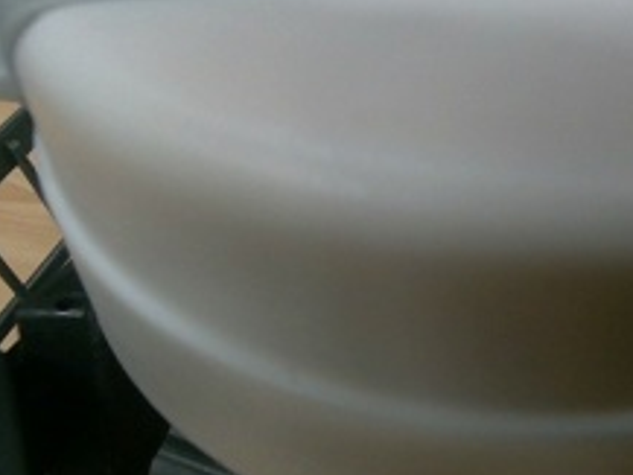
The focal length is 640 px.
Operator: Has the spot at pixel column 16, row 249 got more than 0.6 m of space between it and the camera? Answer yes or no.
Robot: No.
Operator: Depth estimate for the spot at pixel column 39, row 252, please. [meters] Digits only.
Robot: 0.269
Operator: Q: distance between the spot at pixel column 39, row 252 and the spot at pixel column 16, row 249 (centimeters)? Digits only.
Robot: 1.0
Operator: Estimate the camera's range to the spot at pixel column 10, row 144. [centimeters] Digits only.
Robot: 15.3
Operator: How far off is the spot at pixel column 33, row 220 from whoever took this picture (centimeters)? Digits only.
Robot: 27.9
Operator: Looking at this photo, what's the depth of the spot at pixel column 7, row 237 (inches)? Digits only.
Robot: 10.8
